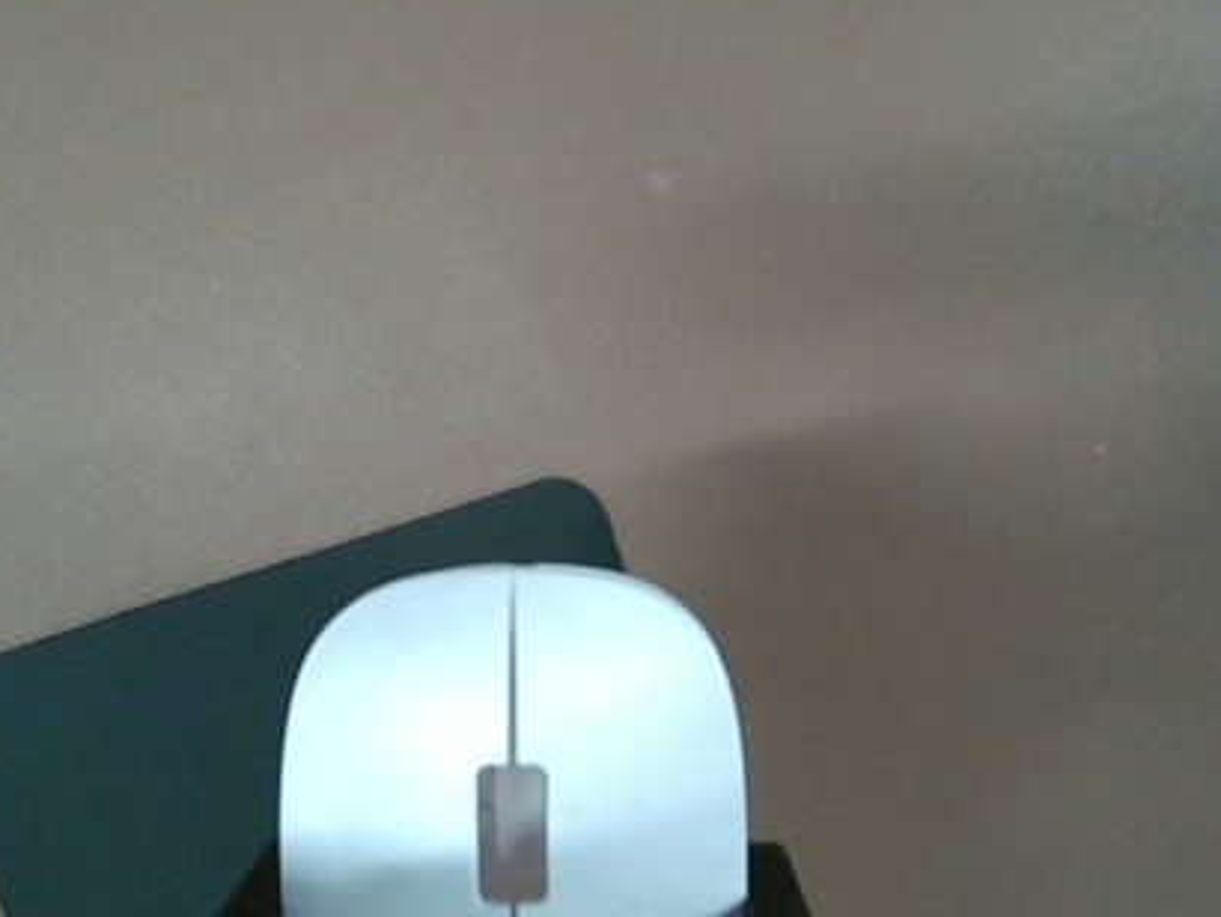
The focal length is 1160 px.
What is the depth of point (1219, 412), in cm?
22.8
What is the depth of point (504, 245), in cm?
23.4
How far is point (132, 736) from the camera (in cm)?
25.7
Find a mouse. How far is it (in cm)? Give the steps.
Pixel: (510, 829)
Opposite edges: (281, 885), (746, 881)
Size in pixels = sqrt((746 - 281)^2 + (885 - 881)^2) = 465 px
True size ≈ 5.6 cm
Distance = focal length * true size / size in pixels = 1160 * 5.6 / 465 = 14.0 cm
